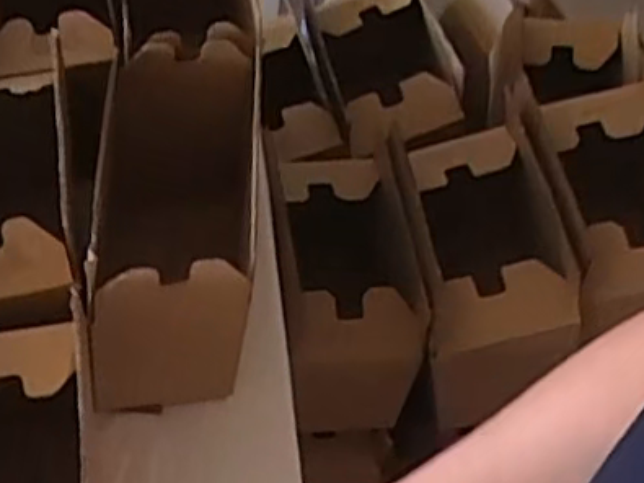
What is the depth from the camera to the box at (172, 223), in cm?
71.1
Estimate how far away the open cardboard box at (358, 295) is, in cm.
95.3
